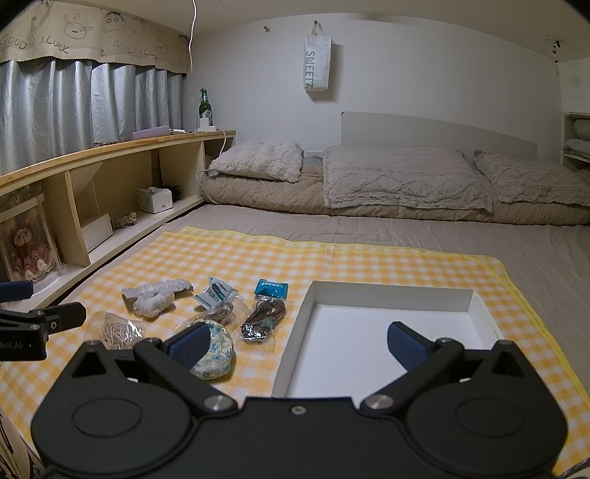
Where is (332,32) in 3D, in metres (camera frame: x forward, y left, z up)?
(1.037, -0.161, 1.125)

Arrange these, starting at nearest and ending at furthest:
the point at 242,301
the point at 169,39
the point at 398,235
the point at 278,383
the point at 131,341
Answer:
the point at 278,383, the point at 131,341, the point at 242,301, the point at 398,235, the point at 169,39

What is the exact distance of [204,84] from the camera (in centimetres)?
125.5

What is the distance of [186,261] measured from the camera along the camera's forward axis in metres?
0.66

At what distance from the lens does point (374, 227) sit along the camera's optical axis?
2.964 feet

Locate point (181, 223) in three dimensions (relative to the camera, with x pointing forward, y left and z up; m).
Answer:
(0.901, 0.420, 0.113)

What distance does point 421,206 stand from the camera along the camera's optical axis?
96.9cm

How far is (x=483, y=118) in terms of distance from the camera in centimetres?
107.8

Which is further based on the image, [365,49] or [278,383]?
[365,49]

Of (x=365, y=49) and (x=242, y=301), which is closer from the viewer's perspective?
(x=242, y=301)

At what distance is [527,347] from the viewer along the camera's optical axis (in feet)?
1.13

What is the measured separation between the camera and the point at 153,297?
17.92 inches

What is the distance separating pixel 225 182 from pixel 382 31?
1102 millimetres

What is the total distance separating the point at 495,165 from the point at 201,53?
5.470 ft

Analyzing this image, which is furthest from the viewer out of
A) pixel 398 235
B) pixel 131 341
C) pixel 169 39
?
pixel 169 39

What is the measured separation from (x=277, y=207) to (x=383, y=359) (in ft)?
2.58

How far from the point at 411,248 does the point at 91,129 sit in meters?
1.23

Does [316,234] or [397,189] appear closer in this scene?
[316,234]

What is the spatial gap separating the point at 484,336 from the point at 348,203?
0.72 m

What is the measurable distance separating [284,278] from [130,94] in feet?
3.62

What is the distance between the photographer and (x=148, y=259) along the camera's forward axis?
649 mm

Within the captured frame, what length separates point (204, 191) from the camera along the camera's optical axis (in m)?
1.11

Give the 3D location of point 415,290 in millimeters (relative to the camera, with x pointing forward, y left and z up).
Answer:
(472, -210, -64)
